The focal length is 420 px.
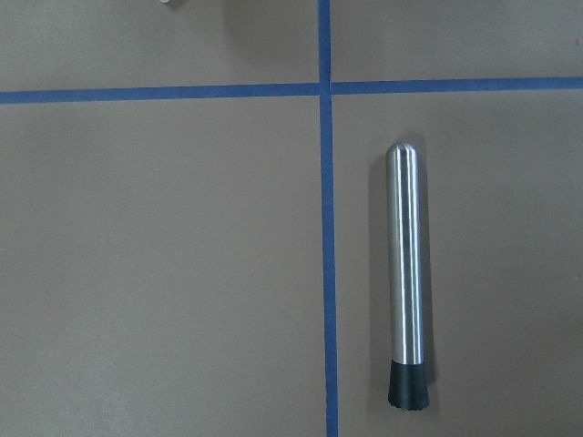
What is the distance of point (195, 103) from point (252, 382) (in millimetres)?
237

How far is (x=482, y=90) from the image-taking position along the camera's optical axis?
1.126ft

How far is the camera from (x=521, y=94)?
1.125 ft

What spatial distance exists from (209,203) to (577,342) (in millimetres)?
329

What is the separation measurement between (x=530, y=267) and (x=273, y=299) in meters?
0.214

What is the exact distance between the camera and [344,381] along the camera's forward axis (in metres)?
0.356

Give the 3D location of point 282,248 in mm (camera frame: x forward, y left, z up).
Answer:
(351, 8, -23)

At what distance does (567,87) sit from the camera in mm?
342

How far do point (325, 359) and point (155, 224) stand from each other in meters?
0.181

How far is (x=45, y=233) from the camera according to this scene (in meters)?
0.352

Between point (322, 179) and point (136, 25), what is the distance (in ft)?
0.642

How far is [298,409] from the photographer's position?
357 millimetres

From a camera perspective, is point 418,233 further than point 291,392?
No

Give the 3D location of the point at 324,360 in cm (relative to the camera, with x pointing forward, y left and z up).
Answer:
(35.5, -2.7, -11.7)

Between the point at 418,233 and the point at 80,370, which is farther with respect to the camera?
the point at 80,370

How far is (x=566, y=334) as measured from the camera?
35.2 centimetres

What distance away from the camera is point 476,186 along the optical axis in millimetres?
347

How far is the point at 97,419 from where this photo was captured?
0.359 metres

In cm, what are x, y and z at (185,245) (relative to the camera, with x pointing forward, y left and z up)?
(35.1, 8.8, -2.0)

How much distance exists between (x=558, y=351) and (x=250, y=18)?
14.75 inches
